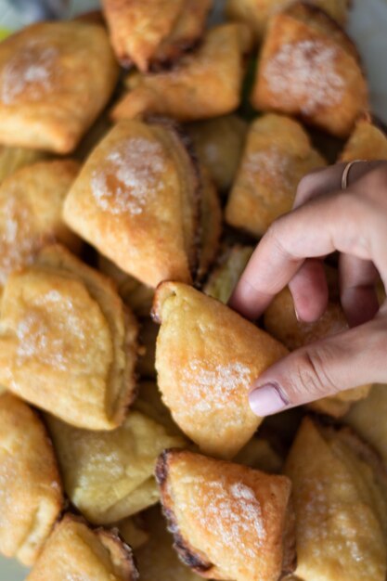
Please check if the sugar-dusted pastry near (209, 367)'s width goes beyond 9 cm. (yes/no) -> No.
